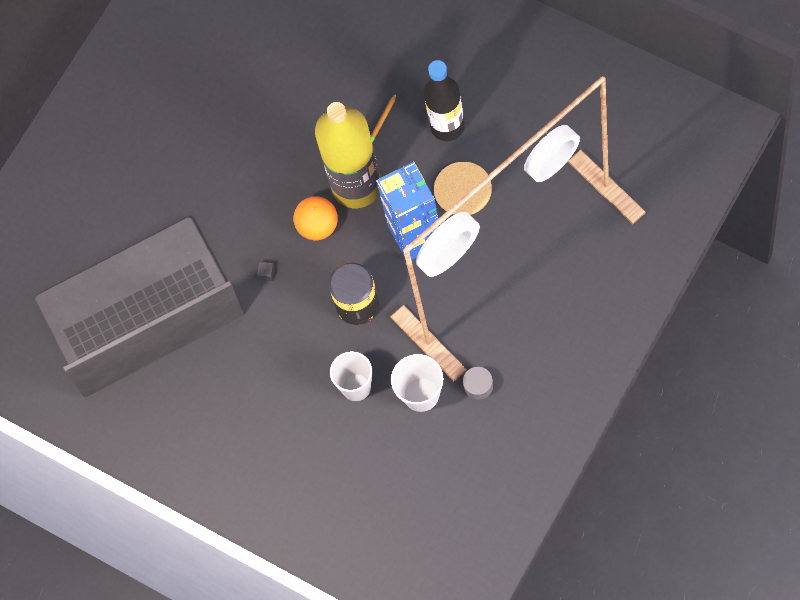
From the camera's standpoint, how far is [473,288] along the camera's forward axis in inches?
169.47

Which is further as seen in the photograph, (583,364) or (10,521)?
(10,521)

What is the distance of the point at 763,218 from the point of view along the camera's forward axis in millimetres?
4825

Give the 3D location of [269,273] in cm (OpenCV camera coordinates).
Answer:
(-22.2, -4.5, 432.0)

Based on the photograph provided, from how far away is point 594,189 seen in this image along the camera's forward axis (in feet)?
14.26

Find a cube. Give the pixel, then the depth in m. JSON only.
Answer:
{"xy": [265, 271], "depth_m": 4.322}

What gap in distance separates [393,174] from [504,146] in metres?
0.30

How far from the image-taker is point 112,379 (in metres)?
4.28

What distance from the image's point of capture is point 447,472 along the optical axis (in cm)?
419.7

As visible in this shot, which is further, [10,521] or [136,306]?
[10,521]

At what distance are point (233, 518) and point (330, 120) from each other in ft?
2.23

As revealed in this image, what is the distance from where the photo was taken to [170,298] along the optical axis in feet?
14.22

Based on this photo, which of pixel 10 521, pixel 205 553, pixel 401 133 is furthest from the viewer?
pixel 10 521

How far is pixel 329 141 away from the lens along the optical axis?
13.598ft

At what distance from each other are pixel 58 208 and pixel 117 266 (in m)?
0.16

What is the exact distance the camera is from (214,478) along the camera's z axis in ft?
13.88

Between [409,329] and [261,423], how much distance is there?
0.966ft

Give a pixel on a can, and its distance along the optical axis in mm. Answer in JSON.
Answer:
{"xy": [354, 293], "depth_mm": 4203}

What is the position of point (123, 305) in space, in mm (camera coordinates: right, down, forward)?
(-472, 9, 4337)
